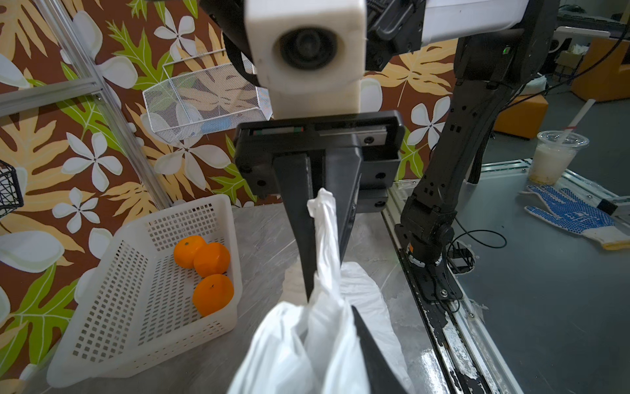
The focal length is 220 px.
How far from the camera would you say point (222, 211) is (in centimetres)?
61.2

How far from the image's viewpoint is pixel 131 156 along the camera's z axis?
0.671 meters

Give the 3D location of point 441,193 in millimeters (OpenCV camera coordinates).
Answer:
(222, -2, 381)

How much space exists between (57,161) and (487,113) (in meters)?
0.841

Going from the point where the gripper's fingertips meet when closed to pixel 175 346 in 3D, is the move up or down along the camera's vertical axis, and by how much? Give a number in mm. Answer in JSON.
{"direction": "down", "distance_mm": 181}

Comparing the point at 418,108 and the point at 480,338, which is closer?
the point at 480,338

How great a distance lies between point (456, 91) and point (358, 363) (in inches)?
15.94

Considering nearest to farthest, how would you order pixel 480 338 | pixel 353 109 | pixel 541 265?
pixel 353 109 → pixel 480 338 → pixel 541 265

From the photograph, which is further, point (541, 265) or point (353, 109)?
point (541, 265)

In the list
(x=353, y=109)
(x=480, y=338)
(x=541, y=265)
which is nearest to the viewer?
(x=353, y=109)

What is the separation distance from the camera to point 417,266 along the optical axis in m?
0.471

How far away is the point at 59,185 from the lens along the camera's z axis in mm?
490

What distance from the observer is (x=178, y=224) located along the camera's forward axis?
586 millimetres

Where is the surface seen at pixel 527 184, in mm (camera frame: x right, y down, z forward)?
(631, -30, 648)

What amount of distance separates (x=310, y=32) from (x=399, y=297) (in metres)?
0.468

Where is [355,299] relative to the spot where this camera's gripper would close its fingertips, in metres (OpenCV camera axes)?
(0.019, -0.005, 0.006)

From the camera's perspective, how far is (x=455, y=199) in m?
0.391

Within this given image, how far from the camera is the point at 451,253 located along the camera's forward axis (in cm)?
48.7

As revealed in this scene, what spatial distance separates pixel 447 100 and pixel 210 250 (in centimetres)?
69.8

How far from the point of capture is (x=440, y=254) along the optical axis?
1.477ft

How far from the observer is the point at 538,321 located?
0.372 meters

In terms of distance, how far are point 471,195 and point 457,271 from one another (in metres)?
0.285

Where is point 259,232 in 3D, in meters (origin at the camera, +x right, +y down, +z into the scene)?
(-0.153, 0.099, 0.626)

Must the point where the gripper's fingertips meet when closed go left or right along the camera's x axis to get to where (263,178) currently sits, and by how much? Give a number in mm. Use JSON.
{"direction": "left", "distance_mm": 32}

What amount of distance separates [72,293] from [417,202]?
0.770 meters

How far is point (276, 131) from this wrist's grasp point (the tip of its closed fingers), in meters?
0.093

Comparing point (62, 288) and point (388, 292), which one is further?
point (62, 288)
